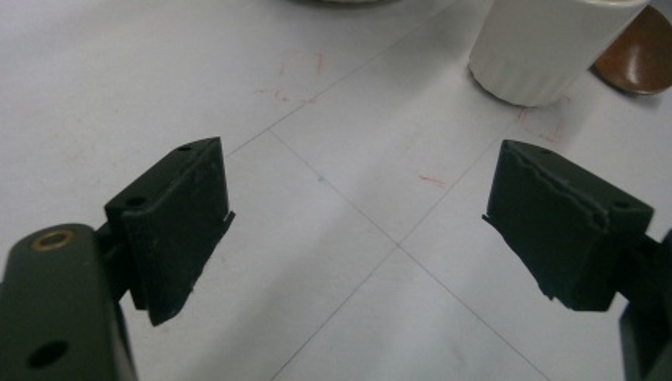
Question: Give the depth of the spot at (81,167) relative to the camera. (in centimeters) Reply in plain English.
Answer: Maybe 16.6 cm.

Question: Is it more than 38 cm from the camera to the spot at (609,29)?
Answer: Nope.

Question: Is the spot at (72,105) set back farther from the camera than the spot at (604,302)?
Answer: Yep.

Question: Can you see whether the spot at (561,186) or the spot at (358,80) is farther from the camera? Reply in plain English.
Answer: That would be the spot at (358,80).

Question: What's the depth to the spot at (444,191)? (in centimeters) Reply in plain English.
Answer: I'd say 17.7 cm.

